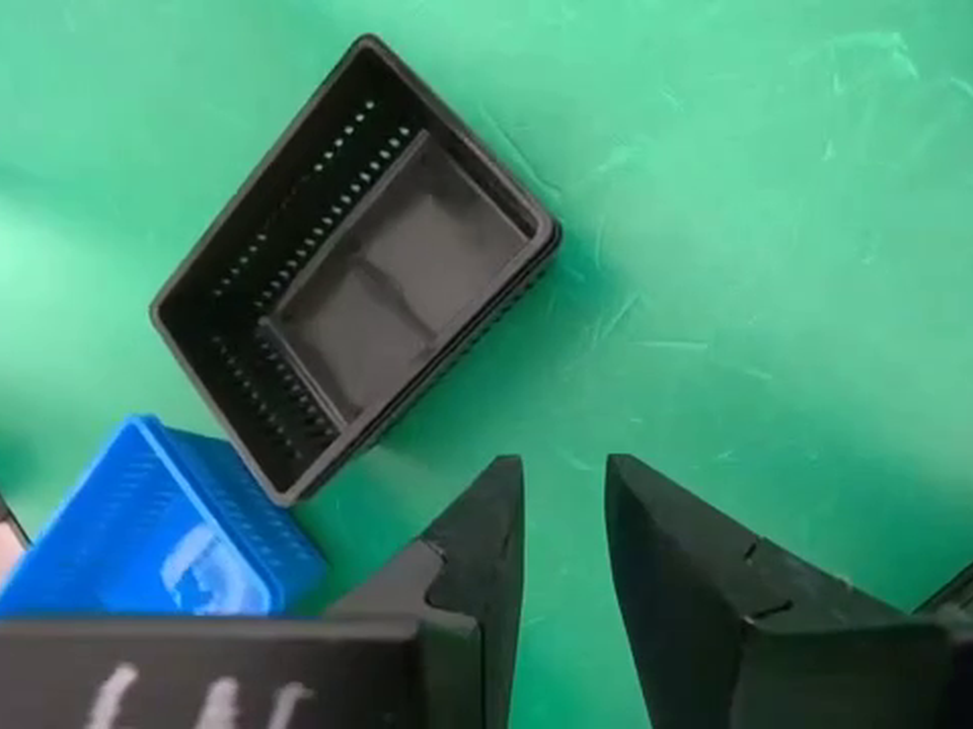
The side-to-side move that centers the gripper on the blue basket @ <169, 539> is 8 inches left.
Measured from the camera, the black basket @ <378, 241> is 12 inches away.
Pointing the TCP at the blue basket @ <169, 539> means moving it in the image down.
